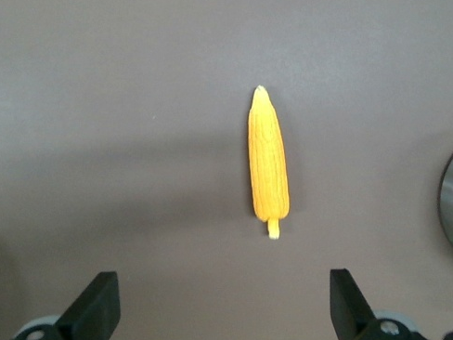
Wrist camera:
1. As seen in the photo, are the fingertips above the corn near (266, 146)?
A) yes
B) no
B) no
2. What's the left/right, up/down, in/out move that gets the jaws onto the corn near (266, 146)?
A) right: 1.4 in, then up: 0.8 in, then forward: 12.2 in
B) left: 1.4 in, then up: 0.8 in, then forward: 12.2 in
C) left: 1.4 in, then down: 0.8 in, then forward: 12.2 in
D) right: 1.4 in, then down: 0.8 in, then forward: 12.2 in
A) right: 1.4 in, then up: 0.8 in, then forward: 12.2 in
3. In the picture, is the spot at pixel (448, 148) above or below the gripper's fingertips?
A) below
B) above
B) above
